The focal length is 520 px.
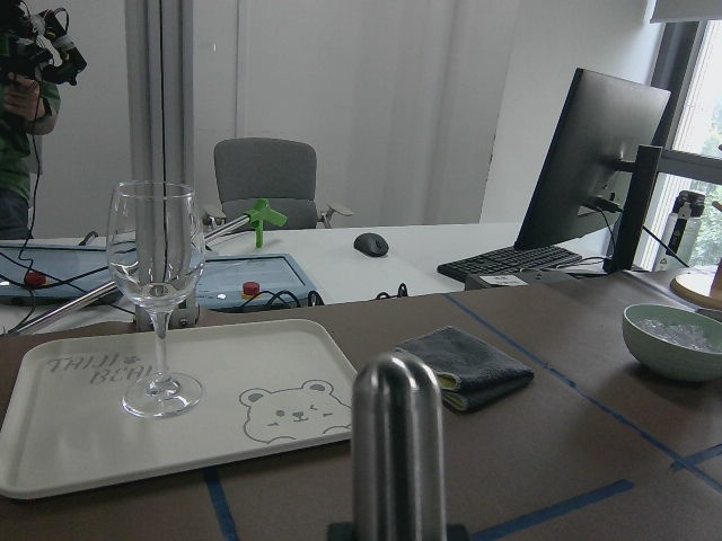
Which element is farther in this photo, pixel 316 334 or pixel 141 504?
pixel 316 334

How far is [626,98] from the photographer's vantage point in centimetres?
100.6

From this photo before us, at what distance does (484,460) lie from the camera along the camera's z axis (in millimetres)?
453

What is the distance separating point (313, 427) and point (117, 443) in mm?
160

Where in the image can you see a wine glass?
(157, 258)

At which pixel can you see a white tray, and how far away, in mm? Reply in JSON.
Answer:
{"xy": [79, 433], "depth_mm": 431}

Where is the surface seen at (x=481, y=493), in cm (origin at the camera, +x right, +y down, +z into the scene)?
(9.5, 17.4, 41.6)

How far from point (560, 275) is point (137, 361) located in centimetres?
83.5

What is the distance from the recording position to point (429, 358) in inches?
22.87

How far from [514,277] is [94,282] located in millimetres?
775

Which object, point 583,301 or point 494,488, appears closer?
point 494,488

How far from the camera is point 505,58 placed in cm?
220.0

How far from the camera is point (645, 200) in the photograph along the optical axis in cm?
102.0

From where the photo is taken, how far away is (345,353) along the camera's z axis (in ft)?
1.99

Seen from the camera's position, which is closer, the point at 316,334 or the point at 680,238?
the point at 316,334

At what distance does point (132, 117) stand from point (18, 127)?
99.8 centimetres

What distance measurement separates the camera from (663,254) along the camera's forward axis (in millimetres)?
1226

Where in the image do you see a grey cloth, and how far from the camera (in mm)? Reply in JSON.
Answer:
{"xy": [474, 362], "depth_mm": 585}

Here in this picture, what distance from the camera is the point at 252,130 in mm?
2554

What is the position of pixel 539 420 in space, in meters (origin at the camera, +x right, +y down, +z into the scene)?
(0.176, 0.146, 0.518)
